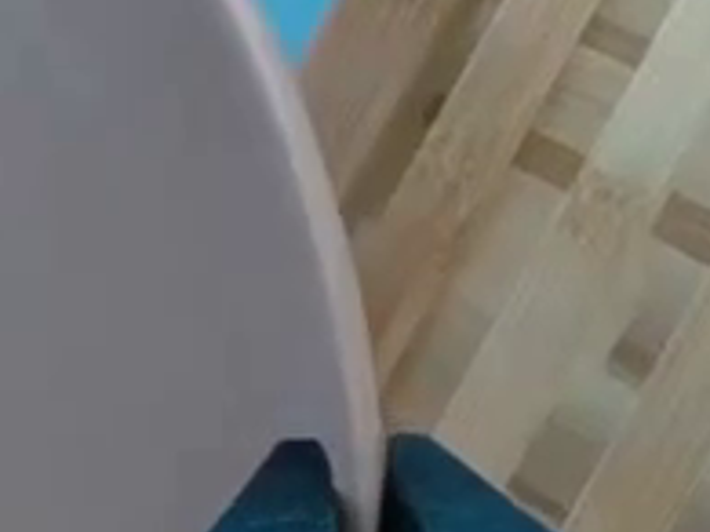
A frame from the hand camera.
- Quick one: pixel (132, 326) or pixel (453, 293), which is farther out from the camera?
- Pixel (453, 293).
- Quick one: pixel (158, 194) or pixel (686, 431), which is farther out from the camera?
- Pixel (686, 431).
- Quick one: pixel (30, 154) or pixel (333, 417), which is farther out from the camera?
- Pixel (30, 154).
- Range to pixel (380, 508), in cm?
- 9.4 cm.
